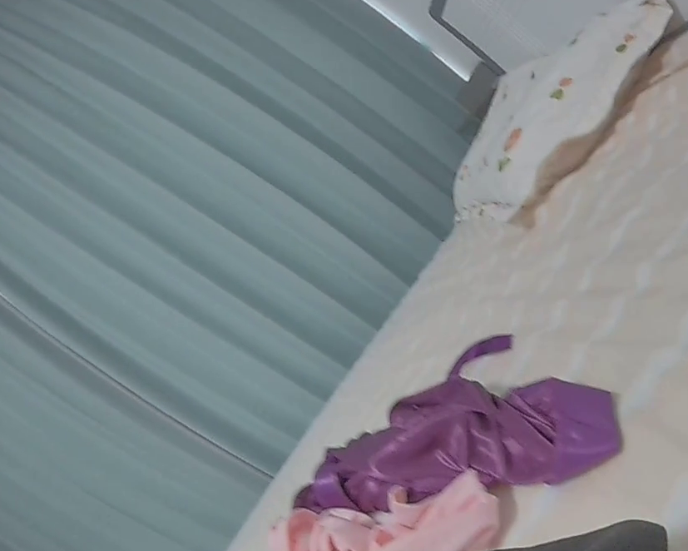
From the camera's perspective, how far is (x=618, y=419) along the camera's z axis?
0.20 metres

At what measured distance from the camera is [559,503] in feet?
0.66

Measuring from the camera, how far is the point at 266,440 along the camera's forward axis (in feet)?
5.75

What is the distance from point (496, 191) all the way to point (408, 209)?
2.981 feet

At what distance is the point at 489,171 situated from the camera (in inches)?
31.06

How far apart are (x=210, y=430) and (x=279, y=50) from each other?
4.880 feet

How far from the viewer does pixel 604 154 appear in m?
0.54

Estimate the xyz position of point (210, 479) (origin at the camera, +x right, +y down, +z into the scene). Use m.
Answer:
(-0.641, 0.864, 1.803)

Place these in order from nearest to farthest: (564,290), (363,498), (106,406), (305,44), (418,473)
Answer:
(418,473) → (363,498) → (564,290) → (305,44) → (106,406)

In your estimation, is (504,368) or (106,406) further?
(106,406)

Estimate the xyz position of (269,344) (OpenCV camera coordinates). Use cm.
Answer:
(-29.3, 26.1, 170.9)

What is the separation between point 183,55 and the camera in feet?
5.28

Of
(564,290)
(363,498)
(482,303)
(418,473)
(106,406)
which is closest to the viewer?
(418,473)

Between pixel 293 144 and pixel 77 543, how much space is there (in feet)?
7.25

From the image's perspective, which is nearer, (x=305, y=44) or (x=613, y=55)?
(x=613, y=55)

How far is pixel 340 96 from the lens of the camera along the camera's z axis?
1609 millimetres

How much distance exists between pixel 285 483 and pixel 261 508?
24.9 cm

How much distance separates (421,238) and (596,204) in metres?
1.20

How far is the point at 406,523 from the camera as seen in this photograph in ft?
0.84

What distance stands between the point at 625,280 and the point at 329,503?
315 mm

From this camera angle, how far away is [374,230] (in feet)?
5.40

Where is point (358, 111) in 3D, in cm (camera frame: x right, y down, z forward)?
(3.5, -59.4, 161.4)
